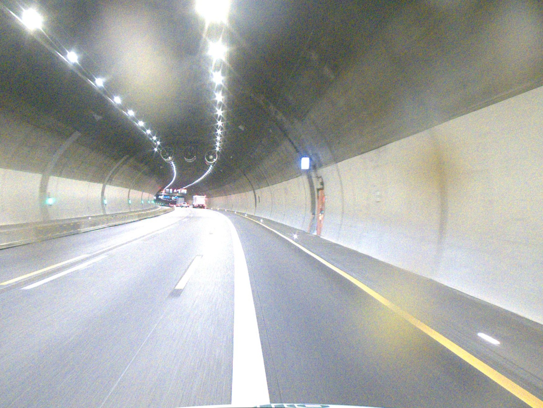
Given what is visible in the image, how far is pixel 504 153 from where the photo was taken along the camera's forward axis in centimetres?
869

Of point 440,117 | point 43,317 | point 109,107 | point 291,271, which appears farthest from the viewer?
point 109,107

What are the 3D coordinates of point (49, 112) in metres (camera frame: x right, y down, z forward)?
(-12.02, -4.74, 29.39)

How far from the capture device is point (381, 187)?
16024 millimetres

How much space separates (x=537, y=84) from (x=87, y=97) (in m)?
27.7

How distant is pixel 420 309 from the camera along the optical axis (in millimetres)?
8081

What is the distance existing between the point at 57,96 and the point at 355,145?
17.7 m

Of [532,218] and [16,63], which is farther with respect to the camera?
[16,63]

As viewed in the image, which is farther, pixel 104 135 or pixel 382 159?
pixel 104 135

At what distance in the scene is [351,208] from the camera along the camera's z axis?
2007 centimetres

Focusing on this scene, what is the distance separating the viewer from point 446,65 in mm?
9456

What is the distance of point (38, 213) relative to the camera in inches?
1396

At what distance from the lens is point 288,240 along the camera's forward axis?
23.9 meters

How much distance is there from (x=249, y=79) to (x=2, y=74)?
403 inches

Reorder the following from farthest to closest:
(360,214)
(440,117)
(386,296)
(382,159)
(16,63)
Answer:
(16,63) > (360,214) > (382,159) > (440,117) > (386,296)

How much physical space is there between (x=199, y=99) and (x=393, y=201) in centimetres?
2248

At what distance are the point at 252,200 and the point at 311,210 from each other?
44401 mm

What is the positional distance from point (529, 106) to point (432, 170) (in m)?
4.34

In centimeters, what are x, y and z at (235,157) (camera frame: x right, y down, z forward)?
(-399, -484, 6044)

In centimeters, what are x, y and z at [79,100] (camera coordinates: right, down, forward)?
(-1094, -560, 3090)

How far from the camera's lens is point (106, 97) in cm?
3188

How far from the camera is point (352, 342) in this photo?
624 centimetres

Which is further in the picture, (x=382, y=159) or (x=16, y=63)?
(x=16, y=63)
